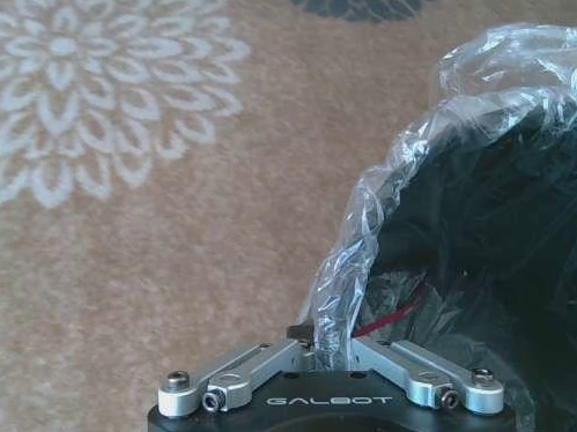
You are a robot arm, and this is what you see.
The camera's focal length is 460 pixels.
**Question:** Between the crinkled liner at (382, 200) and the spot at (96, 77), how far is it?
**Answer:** 19.0 inches

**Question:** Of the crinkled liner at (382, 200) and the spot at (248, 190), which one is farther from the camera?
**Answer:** the spot at (248, 190)

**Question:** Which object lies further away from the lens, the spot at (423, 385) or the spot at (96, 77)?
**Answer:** the spot at (96, 77)

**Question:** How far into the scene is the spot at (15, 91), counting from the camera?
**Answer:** 20.4 inches

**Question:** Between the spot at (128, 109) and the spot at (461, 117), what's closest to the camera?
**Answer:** the spot at (461, 117)

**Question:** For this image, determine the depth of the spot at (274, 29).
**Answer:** 25.1 inches

